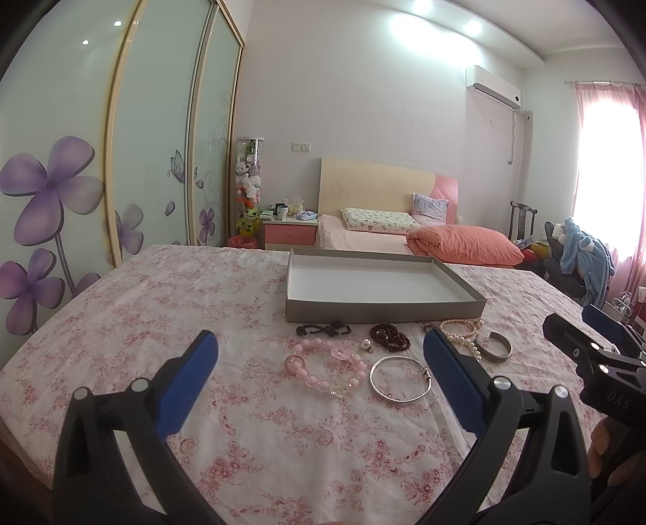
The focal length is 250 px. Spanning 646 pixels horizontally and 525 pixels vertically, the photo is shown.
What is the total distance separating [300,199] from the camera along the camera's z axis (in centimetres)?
217.2

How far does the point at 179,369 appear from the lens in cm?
7.2

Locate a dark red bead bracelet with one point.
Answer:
(390, 336)

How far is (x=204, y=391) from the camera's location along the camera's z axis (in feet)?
0.642

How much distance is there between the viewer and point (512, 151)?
222.9cm

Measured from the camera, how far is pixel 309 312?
31.8 cm

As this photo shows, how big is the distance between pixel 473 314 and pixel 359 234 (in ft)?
5.109

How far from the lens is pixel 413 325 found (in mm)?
336

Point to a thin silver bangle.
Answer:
(401, 379)

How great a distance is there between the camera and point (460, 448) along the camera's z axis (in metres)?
0.149

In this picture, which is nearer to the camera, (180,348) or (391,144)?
(180,348)

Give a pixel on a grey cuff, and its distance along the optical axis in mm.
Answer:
(493, 348), 281 mm

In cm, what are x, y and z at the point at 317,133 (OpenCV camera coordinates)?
(-4.6, -122.9, 212.1)

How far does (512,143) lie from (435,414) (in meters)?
3.502

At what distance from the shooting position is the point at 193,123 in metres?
1.234

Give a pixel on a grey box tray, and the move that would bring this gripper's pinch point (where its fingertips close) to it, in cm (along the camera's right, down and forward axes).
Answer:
(384,311), offset (8.5, 3.0, 19.5)

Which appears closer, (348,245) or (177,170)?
(177,170)

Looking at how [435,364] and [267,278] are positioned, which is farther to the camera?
[267,278]

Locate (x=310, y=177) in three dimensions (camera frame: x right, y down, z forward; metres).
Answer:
(-0.108, -0.826, 2.275)

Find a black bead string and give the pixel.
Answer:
[323,329]

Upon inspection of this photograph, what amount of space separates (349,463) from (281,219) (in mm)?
2048

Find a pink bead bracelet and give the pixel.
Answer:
(323, 366)

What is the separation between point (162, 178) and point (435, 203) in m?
2.294
